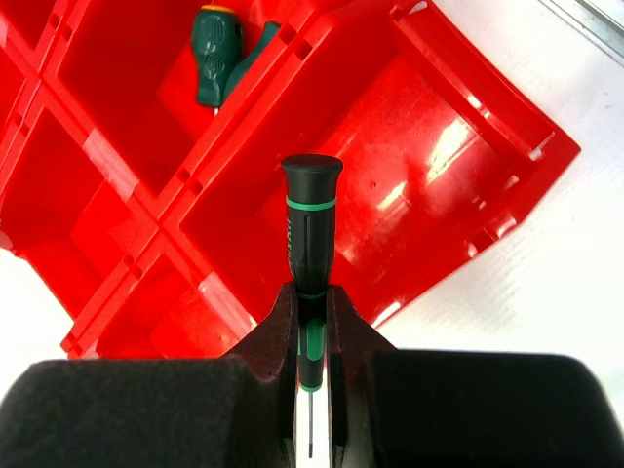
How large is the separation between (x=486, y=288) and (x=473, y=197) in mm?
57

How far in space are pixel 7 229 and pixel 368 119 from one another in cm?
28.8

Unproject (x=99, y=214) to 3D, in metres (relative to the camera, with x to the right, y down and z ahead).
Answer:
(-0.192, -0.019, 0.337)

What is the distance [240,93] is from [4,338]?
1.492 feet

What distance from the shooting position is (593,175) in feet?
0.67

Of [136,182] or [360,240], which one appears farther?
[360,240]

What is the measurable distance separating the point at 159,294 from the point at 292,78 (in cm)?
18.5

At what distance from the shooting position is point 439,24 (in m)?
0.18

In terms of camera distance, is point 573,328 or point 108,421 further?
point 573,328

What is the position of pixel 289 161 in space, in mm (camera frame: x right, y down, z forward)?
(-8, -23, 117)

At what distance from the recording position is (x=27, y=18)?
0.24m

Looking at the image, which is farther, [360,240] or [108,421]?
[360,240]

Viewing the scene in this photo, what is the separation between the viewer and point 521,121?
175mm

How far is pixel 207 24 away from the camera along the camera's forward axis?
0.23 metres

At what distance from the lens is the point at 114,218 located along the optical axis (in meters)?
0.33

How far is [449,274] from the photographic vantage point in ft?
0.53

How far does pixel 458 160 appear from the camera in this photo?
8.78 inches
